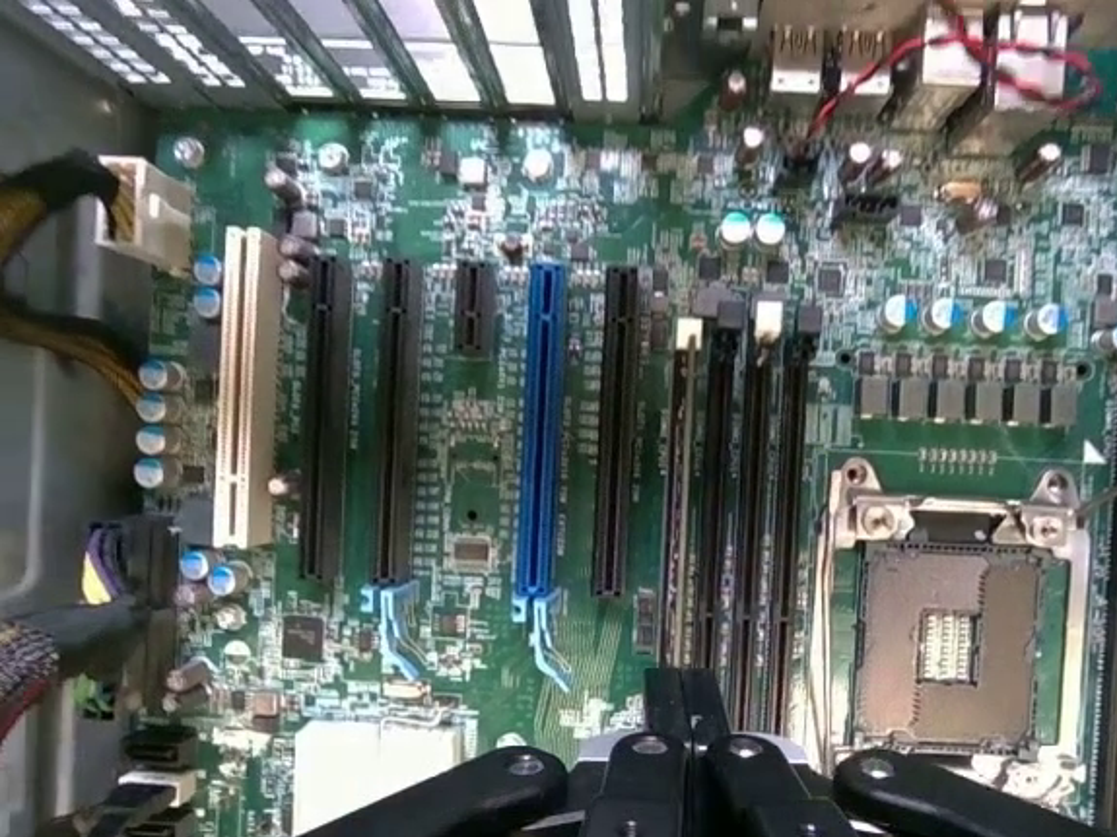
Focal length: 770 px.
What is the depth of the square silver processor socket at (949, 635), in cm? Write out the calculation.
True span ≈ 7.2 cm
Endpoints: (943, 754), (958, 497)
Apparent span = √((958 − 943)² + (754 − 497)²) = 257 px
Distance = focal length × true span / apparent span = 770 × 7.2 / 257 = 21.6 cm
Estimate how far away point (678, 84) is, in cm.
21.4
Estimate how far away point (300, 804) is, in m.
0.213
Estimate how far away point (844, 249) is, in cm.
21.3
